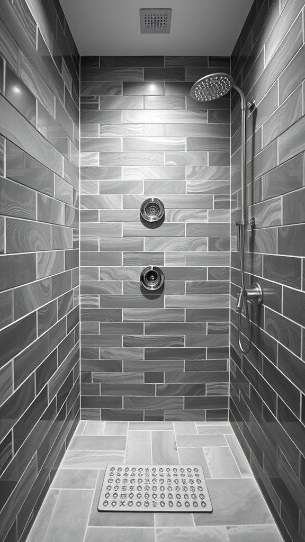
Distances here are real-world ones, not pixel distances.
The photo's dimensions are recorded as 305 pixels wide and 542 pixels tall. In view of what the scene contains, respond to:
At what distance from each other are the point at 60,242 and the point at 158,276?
0.77 metres

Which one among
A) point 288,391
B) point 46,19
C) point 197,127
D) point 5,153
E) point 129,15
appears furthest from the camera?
point 197,127

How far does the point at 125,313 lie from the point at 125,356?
31 cm

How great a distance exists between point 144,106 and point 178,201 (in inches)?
26.5

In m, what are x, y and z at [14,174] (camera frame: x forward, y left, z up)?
(1.30, 0.50, 0.35)

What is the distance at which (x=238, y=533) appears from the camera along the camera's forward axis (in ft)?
5.08

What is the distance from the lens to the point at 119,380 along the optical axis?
8.28 ft

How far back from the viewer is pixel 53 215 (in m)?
1.83

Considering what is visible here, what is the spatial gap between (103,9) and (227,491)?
8.67 feet

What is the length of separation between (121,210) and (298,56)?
1.40 meters

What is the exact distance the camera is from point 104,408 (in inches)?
99.7

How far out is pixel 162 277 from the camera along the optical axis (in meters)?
2.47

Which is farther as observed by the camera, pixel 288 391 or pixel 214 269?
pixel 214 269

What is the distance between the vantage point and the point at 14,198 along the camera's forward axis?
51.4 inches

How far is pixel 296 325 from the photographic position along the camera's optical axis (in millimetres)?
1364

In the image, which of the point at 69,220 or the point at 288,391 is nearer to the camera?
the point at 288,391

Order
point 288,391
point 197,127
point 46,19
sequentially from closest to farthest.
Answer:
point 288,391, point 46,19, point 197,127

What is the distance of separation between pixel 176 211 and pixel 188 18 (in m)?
1.12

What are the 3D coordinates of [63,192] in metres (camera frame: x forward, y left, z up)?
(2.01, 0.50, 0.44)

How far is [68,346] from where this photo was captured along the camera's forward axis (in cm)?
216

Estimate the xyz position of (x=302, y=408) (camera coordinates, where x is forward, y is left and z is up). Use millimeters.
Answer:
(1311, -547, -502)

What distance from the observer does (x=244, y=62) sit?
210cm

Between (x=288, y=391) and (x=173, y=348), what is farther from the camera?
(x=173, y=348)
